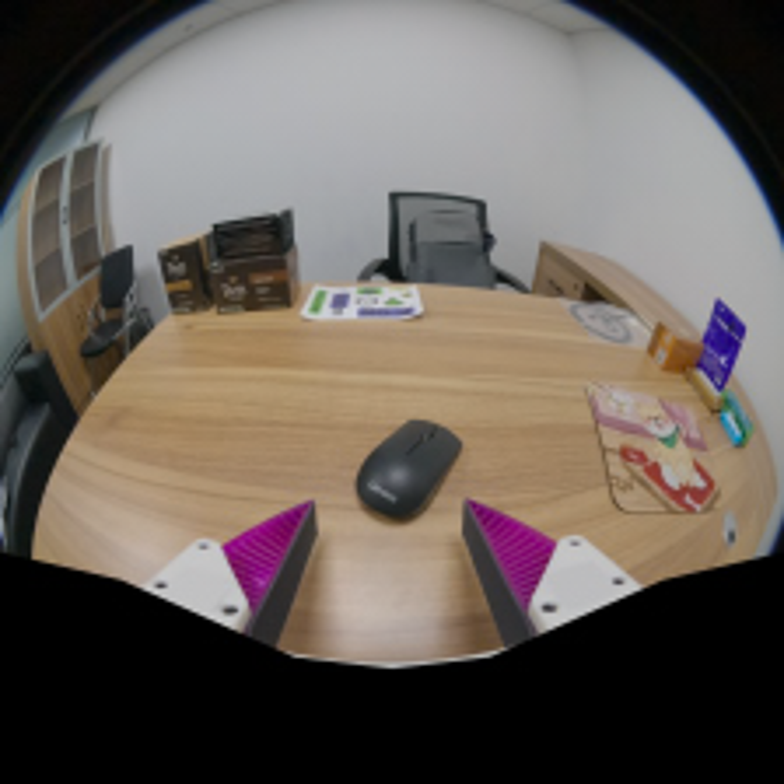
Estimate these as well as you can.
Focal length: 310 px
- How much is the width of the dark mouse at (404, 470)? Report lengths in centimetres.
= 5.5
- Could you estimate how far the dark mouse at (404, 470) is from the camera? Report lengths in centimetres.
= 22.7
